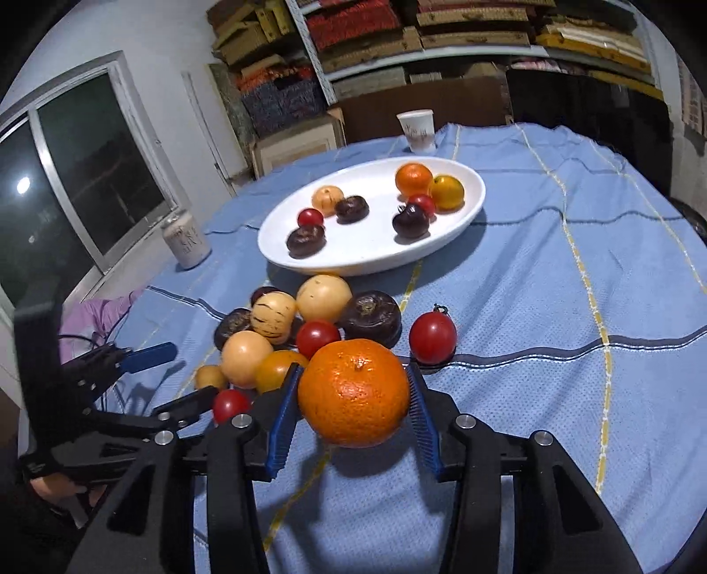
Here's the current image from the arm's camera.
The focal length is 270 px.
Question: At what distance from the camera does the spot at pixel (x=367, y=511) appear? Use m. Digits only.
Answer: 0.102

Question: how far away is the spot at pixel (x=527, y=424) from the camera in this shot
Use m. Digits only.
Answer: 0.108

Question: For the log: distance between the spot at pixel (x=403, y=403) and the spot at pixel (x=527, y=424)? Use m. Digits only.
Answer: 0.073

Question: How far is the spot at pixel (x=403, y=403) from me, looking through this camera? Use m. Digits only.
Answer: 0.102

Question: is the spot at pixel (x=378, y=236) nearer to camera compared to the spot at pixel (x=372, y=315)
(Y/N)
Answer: N

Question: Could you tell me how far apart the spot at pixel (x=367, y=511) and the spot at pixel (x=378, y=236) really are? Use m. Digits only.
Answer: 0.235

